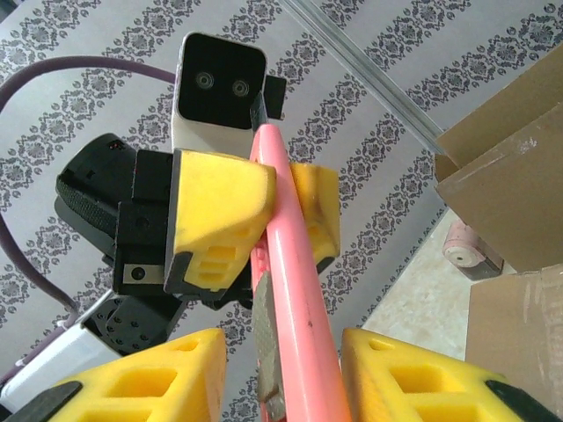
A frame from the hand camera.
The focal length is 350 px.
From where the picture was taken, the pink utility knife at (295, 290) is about 83 mm away.
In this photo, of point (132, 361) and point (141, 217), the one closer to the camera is point (132, 361).
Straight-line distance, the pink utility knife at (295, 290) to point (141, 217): 108 mm.
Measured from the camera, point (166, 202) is 167 mm away.
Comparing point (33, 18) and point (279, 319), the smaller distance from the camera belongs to point (279, 319).
